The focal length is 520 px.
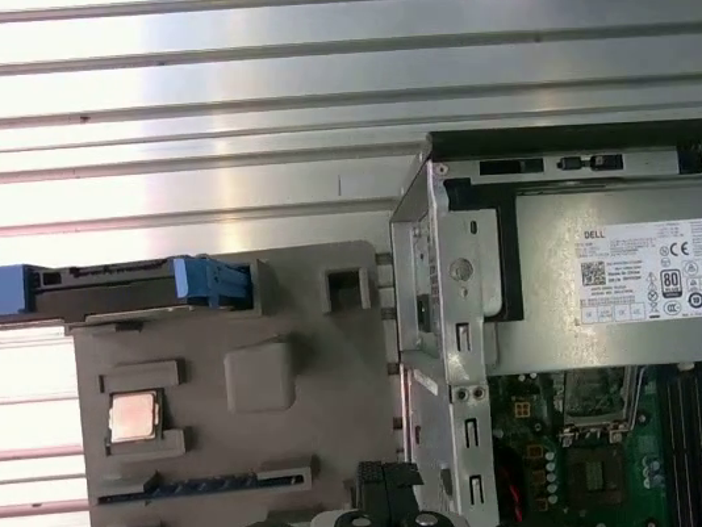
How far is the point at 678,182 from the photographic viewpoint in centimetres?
22.5

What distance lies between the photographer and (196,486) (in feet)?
1.124

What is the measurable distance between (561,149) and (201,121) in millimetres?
267

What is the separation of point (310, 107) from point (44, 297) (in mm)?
237

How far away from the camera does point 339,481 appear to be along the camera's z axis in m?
0.360

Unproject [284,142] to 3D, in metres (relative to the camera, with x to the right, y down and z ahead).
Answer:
(-0.049, -0.089, 0.387)

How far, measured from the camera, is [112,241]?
378mm

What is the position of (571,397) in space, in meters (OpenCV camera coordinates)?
(0.150, 0.092, 0.351)

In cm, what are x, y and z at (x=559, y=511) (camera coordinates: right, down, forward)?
(14.4, 17.1, 35.0)

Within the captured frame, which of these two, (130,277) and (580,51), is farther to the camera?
(580,51)

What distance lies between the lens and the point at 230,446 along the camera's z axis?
0.359m

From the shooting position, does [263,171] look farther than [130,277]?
Yes

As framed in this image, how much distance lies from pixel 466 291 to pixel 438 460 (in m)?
0.084

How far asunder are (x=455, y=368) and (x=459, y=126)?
0.239 metres

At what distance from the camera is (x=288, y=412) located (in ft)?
1.190

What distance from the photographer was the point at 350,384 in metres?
0.367

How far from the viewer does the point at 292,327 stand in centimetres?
36.8

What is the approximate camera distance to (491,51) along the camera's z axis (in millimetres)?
396

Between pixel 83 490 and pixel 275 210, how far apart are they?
0.243 metres

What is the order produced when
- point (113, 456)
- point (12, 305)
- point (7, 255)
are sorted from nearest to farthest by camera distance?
1. point (12, 305)
2. point (113, 456)
3. point (7, 255)

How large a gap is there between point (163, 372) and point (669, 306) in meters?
0.302

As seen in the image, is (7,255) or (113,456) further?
(7,255)

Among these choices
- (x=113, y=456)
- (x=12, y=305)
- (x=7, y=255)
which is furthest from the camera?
(x=7, y=255)
